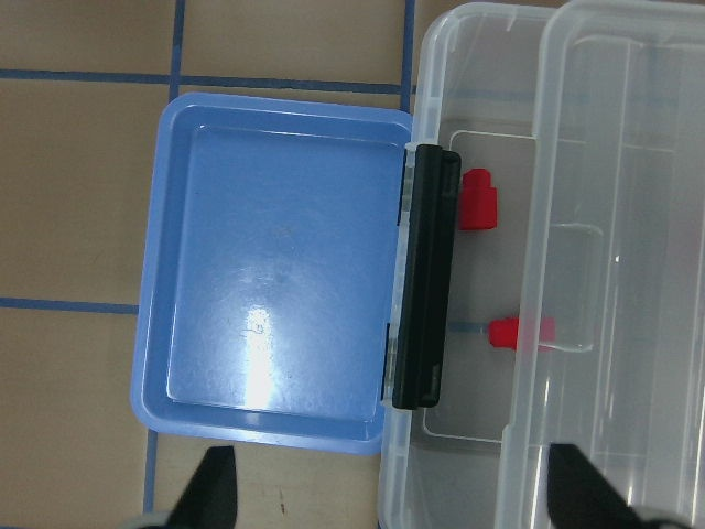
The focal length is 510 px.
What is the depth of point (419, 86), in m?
0.362
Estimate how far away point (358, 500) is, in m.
0.515
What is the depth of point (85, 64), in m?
0.537
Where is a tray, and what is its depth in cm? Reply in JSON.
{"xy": [277, 285], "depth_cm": 52.2}
